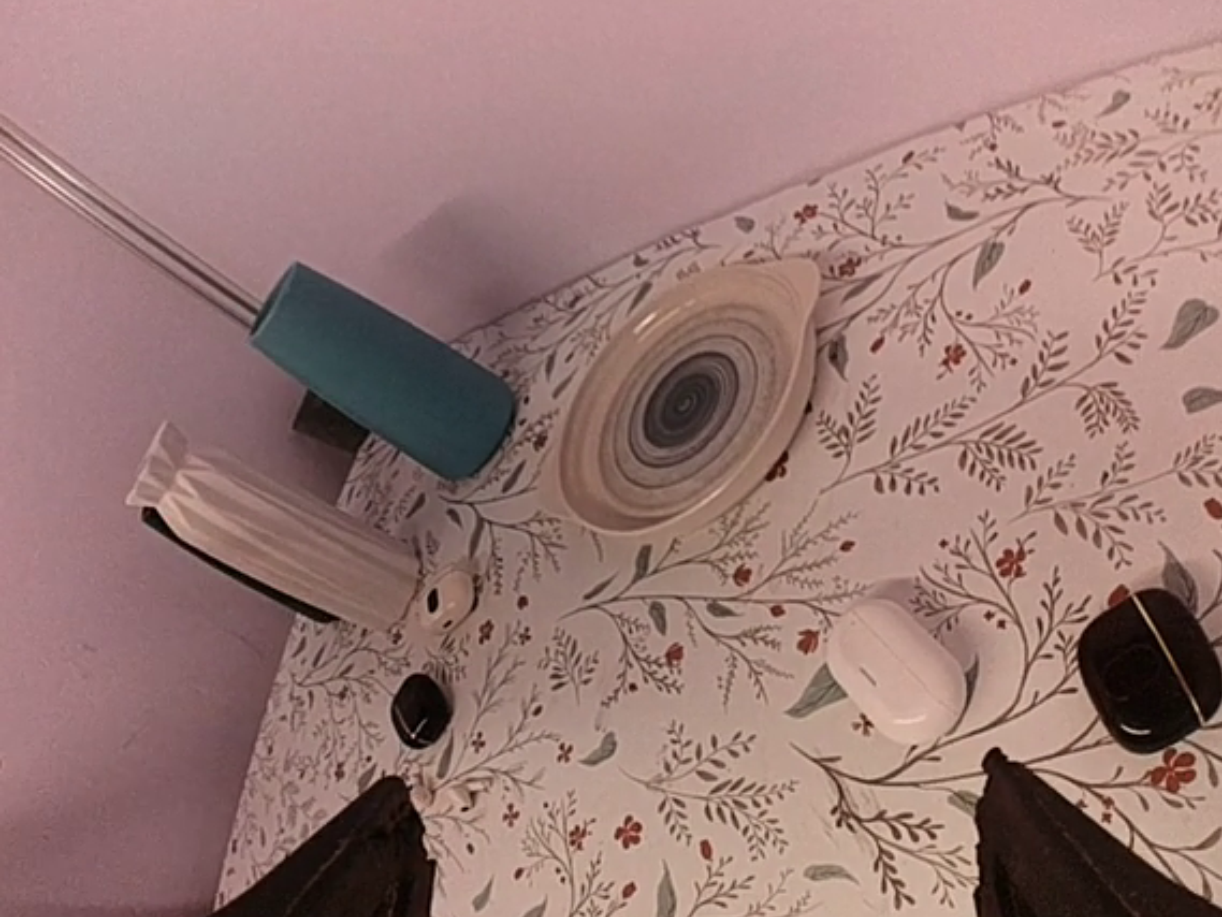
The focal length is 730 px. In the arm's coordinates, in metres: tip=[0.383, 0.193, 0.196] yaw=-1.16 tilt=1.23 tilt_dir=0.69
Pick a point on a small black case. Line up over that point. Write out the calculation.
Small black case: pixel (1147, 660)
Spot straight below the gripper: (1031, 859)
Gap right in the image ≈ 0.058 m
Gap up in the image ≈ 0.050 m
Image right, in the arm's axes = (cos(yaw), sin(yaw)) = (cos(-1.16), sin(-1.16)) = (0.399, -0.917)
Image up, in the arm's axes = (-sin(yaw), cos(yaw)) = (0.917, 0.399)
Move = gap right * image right + gap up * image up = 0.058 * (0.399, -0.917) + 0.050 * (0.917, 0.399) = (0.069, -0.033) m
Target = tip + move = (0.383, 0.193) + (0.069, -0.033) = (0.452, 0.160) m
Length of the move = sqrt(0.069^2 + (-0.033)^2) = 0.076 m
Lined up before the move (within 0.02 m)? 0.076 >= 0.02, so no
